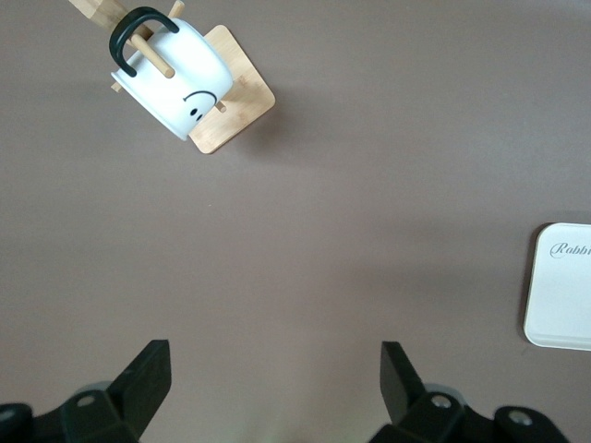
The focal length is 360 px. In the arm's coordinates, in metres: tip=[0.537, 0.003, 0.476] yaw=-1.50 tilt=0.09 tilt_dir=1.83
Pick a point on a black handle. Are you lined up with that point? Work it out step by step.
Black handle: at (142, 14)
Going straight down, the gripper lands at: (316, 231)
Error right in the picture ≈ -0.134 m
Error up in the picture ≈ 0.231 m
Picture right, in the arm's axes = (cos(yaw), sin(yaw)) = (cos(-1.50), sin(-1.50)) = (0.071, -0.997)
Picture up, in the arm's axes = (-sin(yaw), cos(yaw)) = (0.997, 0.071)
Move = error right × picture right + error up × picture up = -0.134 × (0.071, -0.997) + 0.231 × (0.997, 0.071) = (0.221, 0.150) m
New position = tip + move = (0.537, 0.003) + (0.221, 0.150) = (0.758, 0.153) m
Distance to move = √(0.221² + 0.150²) = 0.267 m
Lined up (within 0.02 m)? 0.267 ≥ 0.02, so no
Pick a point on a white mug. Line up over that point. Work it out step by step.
White mug: at (179, 101)
Going straight down, the gripper lands at: (316, 231)
Error right in the picture ≈ -0.117 m
Error up in the picture ≈ 0.164 m
Picture right, in the arm's axes = (cos(yaw), sin(yaw)) = (cos(-1.50), sin(-1.50)) = (0.071, -0.997)
Picture up, in the arm's axes = (-sin(yaw), cos(yaw)) = (0.997, 0.071)
Move = error right × picture right + error up × picture up = -0.117 × (0.071, -0.997) + 0.164 × (0.997, 0.071) = (0.155, 0.128) m
New position = tip + move = (0.537, 0.003) + (0.155, 0.128) = (0.692, 0.131) m
Distance to move = √(0.155² + 0.128²) = 0.201 m
Lined up already (within 0.02 m)? 0.201 ≥ 0.02, so no
